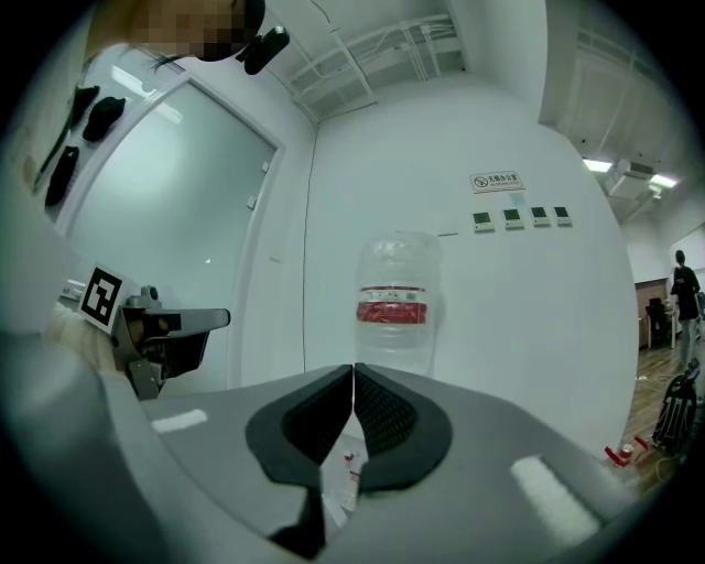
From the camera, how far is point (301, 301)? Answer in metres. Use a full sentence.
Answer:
Point (301, 301) lies at roughly 0.940 meters from the camera.
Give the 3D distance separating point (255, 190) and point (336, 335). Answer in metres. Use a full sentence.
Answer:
The distance separating point (255, 190) and point (336, 335) is roughly 1.107 meters.
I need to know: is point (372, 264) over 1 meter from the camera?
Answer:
no
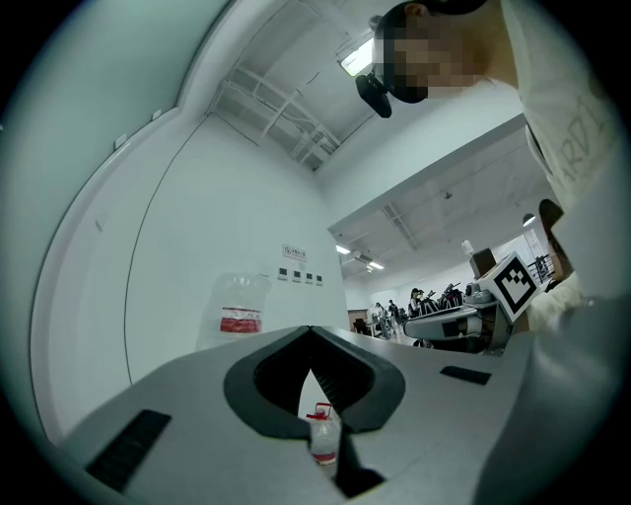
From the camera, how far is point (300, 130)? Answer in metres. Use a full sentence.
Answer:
Point (300, 130) lies at roughly 1.735 meters from the camera.
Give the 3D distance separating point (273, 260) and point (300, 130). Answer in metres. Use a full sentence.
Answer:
The distance separating point (273, 260) and point (300, 130) is roughly 1.879 meters.
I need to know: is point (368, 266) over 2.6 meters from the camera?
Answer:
yes
